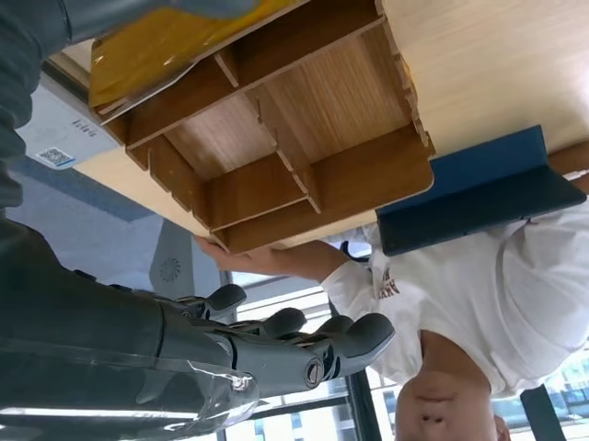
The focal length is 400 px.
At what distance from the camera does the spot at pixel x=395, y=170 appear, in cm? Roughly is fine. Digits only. 33
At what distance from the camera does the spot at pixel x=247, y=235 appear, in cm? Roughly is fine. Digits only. 37
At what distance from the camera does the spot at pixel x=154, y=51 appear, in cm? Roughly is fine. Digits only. 26
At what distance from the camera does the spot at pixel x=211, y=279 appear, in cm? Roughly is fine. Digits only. 148
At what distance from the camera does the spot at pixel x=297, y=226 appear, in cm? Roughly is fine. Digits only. 35
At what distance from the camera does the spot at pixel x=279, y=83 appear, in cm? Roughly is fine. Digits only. 31
